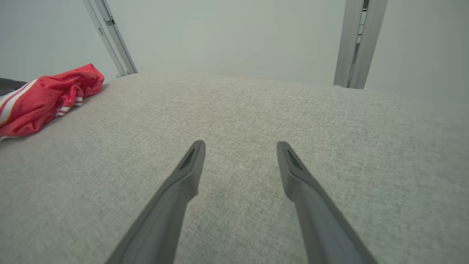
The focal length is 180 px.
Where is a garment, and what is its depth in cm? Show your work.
Pixel: (48, 93)
Edge pixels: (41, 76), (55, 117)
Span in pixels = √((55 − 41)² + (117 − 76)²) = 43 px
True span ≈ 6.7 cm
Depth = focal length × true span / span in pixels = 180 × 6.7 / 43 = 28.0 cm
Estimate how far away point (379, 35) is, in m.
0.382
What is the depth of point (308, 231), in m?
0.065
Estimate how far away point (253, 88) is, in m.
0.247
